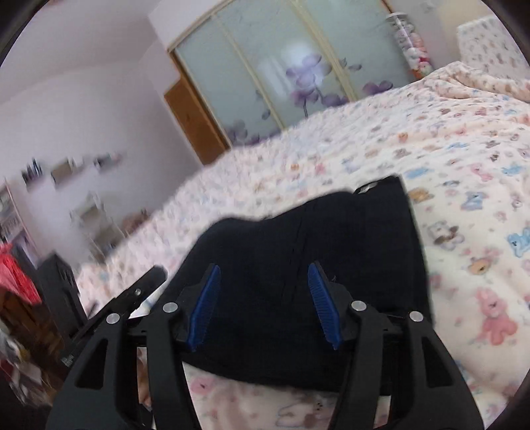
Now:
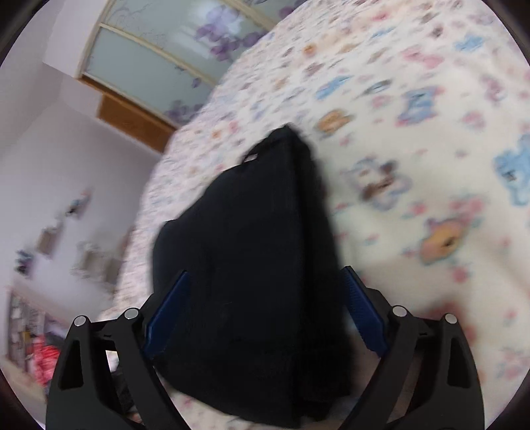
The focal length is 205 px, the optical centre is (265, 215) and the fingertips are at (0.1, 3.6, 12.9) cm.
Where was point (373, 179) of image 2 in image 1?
[444, 234]
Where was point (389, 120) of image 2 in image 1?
[456, 204]
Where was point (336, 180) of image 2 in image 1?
[420, 229]
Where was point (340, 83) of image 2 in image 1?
[425, 172]
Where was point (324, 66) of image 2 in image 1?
[411, 154]
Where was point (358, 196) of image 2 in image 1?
[434, 241]
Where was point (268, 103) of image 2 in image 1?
[360, 164]
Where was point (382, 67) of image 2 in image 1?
[455, 171]
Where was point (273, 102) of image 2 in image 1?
[366, 164]
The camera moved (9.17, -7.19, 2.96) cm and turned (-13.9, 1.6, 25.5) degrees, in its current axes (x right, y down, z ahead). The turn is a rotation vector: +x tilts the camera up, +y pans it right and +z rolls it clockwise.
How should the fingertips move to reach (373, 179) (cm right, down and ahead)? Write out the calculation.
In image 1: (444, 234)
Lens distortion: too large to triangulate
Depth by eye ≈ 11.1 cm
Right of the camera ≈ 6.6 cm
Down from the camera ≈ -2.2 cm
From the fingertips = (right, down, depth) - fingertips = (6.6, -2.2, 11.1) - (0.1, 3.6, 12.9) = (6.5, -5.8, -1.8) cm
Would closing now pinch that exact spot? no
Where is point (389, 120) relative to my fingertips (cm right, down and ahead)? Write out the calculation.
In image 1: (456, 204)
Lens distortion: too large to triangulate
Depth by eye ≈ 11.2 cm
Right of the camera ≈ 8.7 cm
Down from the camera ≈ -6.7 cm
From the fingertips = (right, down, depth) - fingertips = (8.7, -6.7, 11.2) - (0.1, 3.6, 12.9) = (8.6, -10.3, -1.7) cm
Would closing now pinch that exact spot? no
